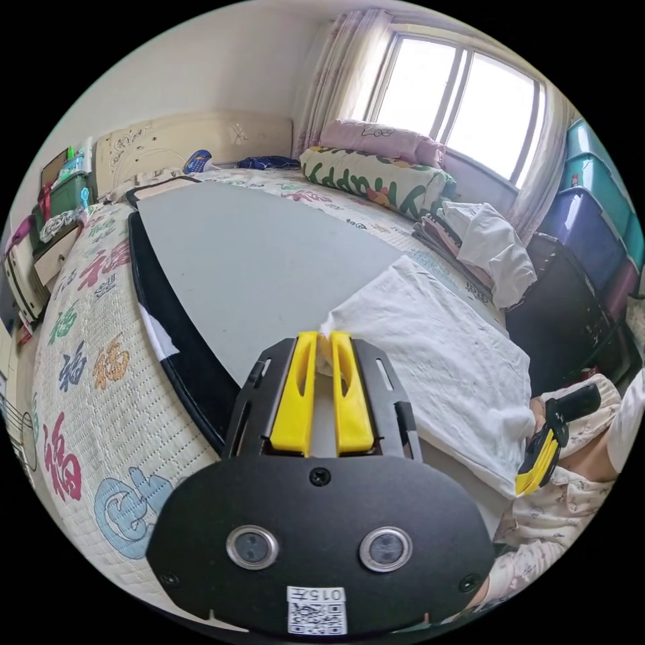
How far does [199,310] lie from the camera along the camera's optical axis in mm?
235

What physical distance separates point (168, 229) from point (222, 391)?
20.51 inches

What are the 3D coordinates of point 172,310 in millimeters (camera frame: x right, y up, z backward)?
(-226, 29, -225)

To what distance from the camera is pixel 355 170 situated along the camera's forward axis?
38.20 inches

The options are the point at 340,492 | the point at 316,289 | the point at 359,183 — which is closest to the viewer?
the point at 340,492

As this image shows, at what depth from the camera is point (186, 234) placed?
36.7 cm

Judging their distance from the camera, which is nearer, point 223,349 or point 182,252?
point 223,349

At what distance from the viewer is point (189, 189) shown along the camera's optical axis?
711mm

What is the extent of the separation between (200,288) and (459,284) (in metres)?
0.706

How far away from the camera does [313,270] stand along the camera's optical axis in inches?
13.61

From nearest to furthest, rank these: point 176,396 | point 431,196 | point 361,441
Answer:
point 361,441 < point 176,396 < point 431,196

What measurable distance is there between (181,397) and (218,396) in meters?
0.046

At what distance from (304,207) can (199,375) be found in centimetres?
66.5

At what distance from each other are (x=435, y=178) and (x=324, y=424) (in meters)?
1.277

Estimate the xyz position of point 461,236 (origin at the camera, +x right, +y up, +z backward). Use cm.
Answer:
(54.0, 36.7, -57.5)

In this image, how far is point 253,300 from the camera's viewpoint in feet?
0.875

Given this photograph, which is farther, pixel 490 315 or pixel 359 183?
pixel 359 183

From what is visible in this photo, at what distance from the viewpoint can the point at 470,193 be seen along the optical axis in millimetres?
987

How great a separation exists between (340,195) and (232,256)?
3.258 ft

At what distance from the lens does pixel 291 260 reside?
1.159 feet

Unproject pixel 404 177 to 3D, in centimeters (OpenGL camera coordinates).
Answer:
(46.1, 89.0, -82.8)

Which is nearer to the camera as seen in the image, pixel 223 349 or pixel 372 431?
pixel 372 431

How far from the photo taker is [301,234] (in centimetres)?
44.4
